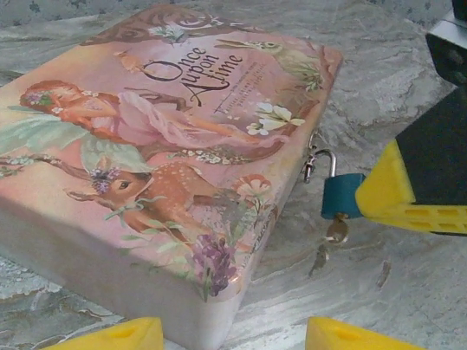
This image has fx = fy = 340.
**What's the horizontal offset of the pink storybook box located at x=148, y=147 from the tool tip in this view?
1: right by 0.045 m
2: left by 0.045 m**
2

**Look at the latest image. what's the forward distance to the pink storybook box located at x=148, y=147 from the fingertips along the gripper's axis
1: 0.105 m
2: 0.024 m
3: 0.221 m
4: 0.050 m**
1

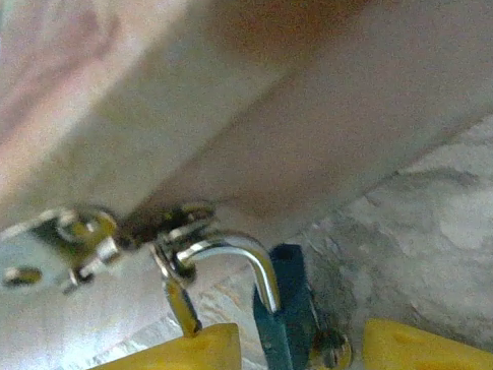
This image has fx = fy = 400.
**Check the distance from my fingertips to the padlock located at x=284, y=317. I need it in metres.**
0.009 m

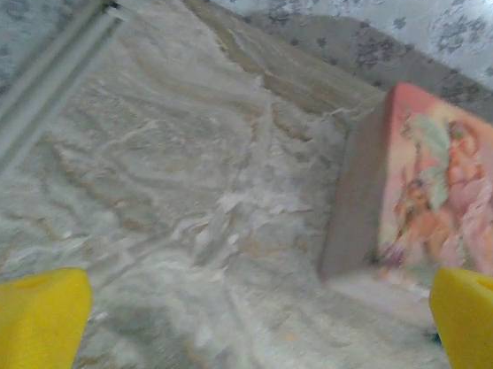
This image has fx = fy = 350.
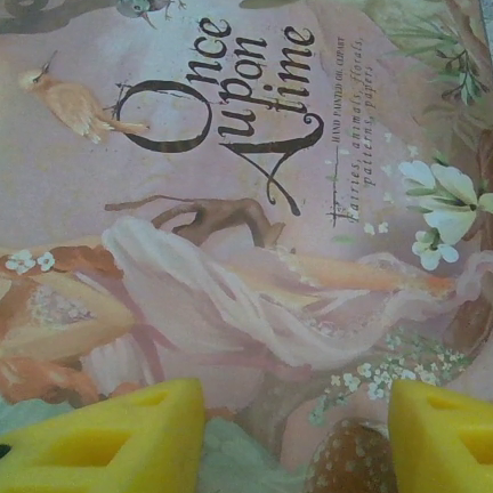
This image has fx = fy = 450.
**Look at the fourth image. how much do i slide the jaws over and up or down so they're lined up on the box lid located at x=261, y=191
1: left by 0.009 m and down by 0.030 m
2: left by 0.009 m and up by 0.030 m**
2

